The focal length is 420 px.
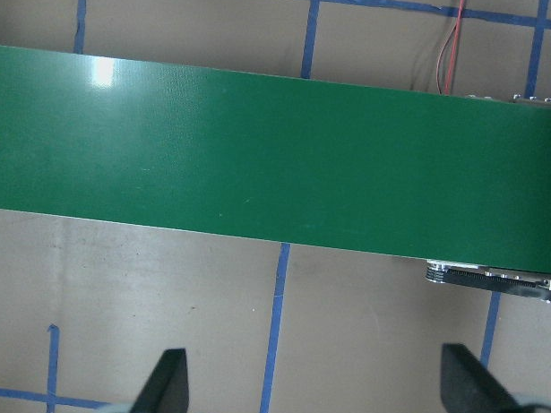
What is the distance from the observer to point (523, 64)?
16.92 inches

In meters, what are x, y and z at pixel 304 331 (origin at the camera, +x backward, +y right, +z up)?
(-0.468, 0.032, -0.140)

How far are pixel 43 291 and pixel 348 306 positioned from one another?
0.34 meters

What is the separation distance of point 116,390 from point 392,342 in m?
0.32

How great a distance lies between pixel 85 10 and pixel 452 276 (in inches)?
18.27

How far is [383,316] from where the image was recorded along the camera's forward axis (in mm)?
463

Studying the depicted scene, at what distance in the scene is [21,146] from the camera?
386 millimetres

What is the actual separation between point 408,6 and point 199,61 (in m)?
0.23

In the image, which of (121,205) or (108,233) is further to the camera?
(108,233)

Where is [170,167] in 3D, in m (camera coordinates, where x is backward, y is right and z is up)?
(-0.382, -0.096, 0.036)

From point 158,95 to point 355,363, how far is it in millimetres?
352

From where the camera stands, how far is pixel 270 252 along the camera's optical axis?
1.507 feet

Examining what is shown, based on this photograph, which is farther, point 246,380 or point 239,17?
point 246,380

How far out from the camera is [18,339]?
0.48m

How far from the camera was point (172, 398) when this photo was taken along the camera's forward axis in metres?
0.13

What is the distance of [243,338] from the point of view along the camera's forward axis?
1.544 feet

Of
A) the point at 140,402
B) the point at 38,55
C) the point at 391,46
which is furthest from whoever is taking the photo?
the point at 391,46

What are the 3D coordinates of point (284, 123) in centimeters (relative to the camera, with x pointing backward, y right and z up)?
(-37.3, 0.8, 7.5)

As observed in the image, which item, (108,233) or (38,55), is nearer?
(38,55)

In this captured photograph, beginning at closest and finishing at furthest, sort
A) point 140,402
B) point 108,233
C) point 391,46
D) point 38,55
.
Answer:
point 140,402 → point 38,55 → point 391,46 → point 108,233

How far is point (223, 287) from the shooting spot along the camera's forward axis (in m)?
0.47

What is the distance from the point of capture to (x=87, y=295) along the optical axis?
0.47 metres

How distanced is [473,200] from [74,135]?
0.37 m
